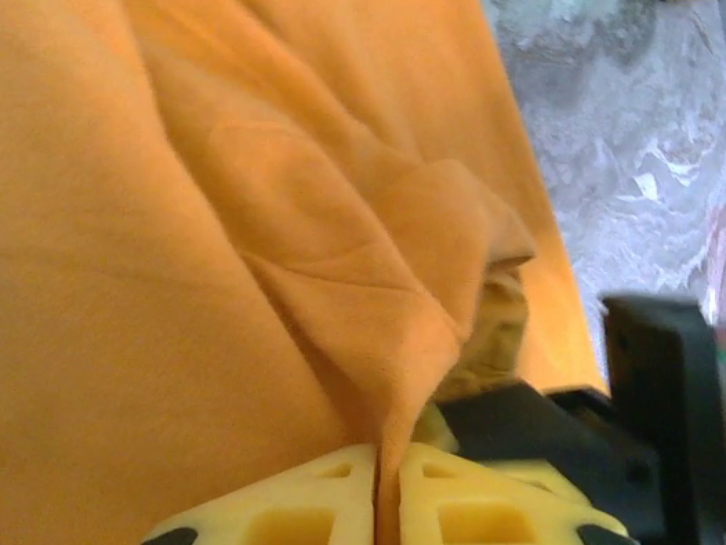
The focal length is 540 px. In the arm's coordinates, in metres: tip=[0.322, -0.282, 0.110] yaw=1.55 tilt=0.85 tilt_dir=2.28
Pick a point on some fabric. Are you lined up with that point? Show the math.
Fabric: pixel (236, 185)
Going straight down, the gripper lands at: (225, 418)
Error right in the picture ≈ 0.006 m
Error up in the picture ≈ 0.064 m
Picture right, in the arm's axes = (cos(yaw), sin(yaw)) = (cos(1.55), sin(1.55)) = (0.021, 1.000)
Picture up, in the arm's axes = (-sin(yaw), cos(yaw)) = (-1.000, 0.021)
Move = error right × picture right + error up × picture up = 0.006 × (0.021, 1.000) + 0.064 × (-1.000, 0.021) = (-0.064, 0.007) m
Goal = tip + move = (0.322, -0.282) + (-0.064, 0.007) = (0.258, -0.275) m
Length of the move = √((-0.064)² + 0.007²) = 0.064 m
Lined up (within 0.02 m)? 0.064 ≥ 0.02, so no
